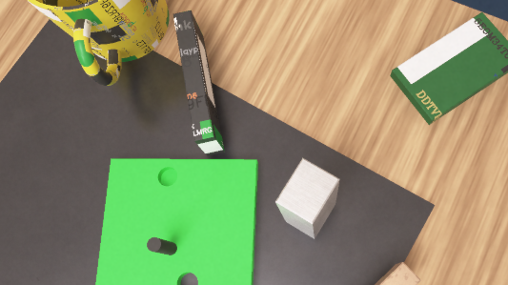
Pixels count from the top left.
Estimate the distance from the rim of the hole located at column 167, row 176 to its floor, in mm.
6 millimeters

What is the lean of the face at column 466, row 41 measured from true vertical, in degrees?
90 deg

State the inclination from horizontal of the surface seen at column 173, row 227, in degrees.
0 deg

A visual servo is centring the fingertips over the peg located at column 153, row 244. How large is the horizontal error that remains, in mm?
104 millimeters

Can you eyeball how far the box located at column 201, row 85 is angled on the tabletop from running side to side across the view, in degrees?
79 deg

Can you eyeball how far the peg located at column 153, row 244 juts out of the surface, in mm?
33 millimeters

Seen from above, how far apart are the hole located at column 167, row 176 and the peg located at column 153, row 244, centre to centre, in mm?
52 millimeters

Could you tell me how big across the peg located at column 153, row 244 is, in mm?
9 millimeters

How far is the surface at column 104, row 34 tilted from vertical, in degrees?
5 deg

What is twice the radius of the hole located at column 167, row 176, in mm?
15 millimeters

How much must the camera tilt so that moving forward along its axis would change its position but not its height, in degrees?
70 deg

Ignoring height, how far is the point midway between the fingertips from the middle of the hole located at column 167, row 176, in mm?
135 millimeters

